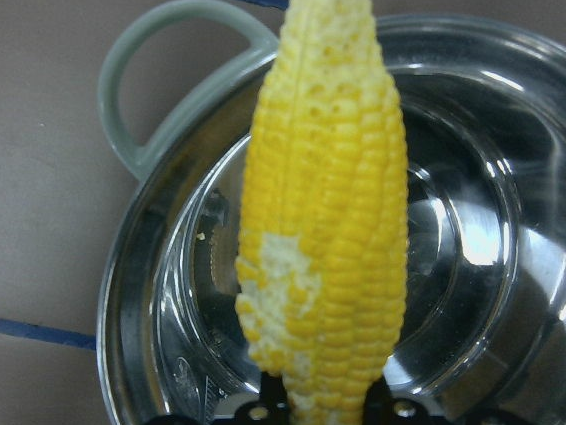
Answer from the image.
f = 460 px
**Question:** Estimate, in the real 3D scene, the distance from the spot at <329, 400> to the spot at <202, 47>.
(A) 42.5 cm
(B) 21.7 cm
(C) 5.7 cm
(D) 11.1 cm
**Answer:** (B) 21.7 cm

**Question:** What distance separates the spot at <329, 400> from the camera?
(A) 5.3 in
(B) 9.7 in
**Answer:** (A) 5.3 in

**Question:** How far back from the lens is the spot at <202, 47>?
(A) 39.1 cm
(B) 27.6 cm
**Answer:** (B) 27.6 cm

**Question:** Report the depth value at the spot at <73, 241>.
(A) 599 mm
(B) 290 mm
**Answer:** (B) 290 mm

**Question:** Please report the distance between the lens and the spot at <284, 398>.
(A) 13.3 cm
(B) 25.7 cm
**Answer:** (A) 13.3 cm

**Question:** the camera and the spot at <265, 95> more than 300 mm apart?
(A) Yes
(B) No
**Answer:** (B) No

